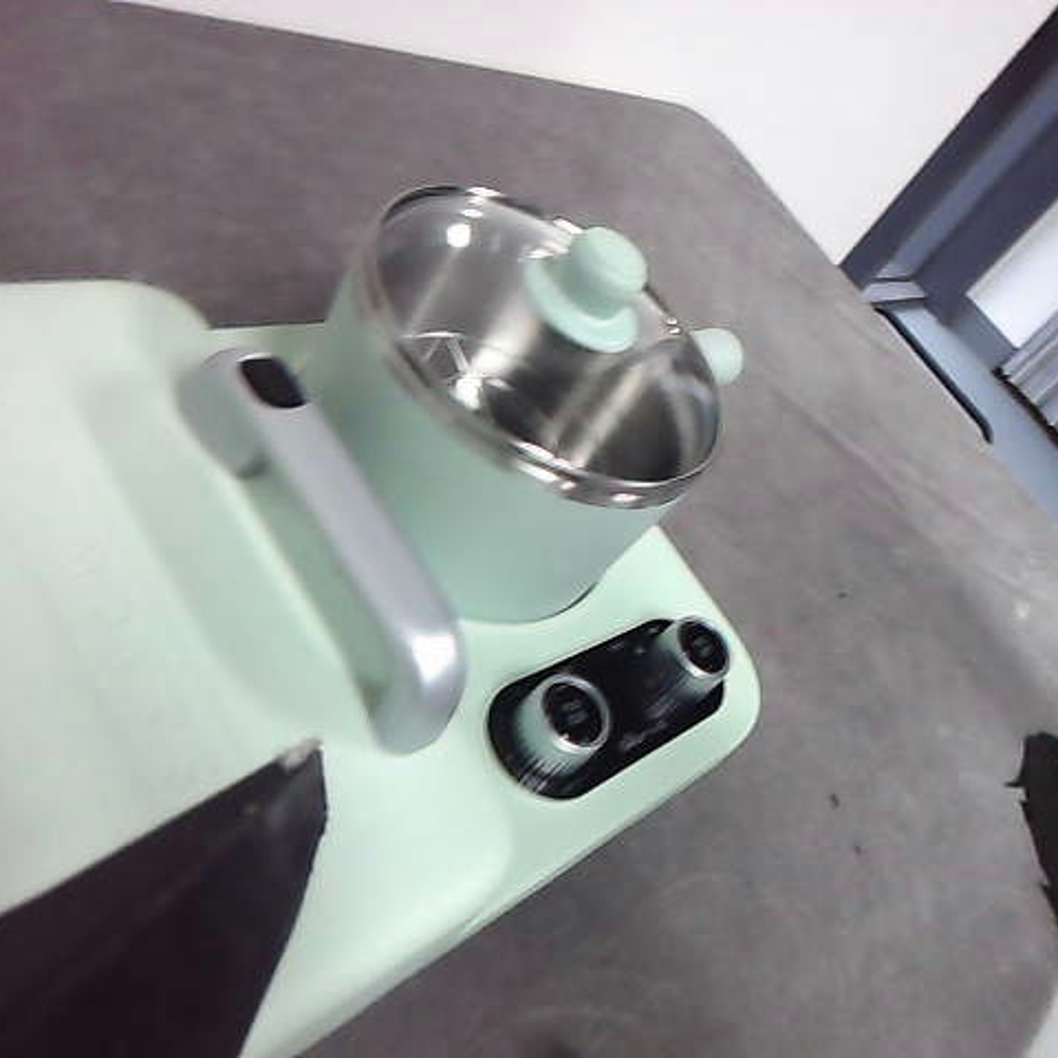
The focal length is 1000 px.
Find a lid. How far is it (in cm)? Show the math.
Location: (523, 320)
Edges: (375, 235), (716, 439)
Apparent size = √((716 - 375)² + (439 - 235)²) = 397 px
Actual size ≈ 15.5 cm
Distance from the camera = focal length · actual size / apparent size = 1000 · 15.5 / 397 = 39.0 cm
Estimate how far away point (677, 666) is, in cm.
42.8
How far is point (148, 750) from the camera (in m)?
0.269
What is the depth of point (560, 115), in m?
0.862
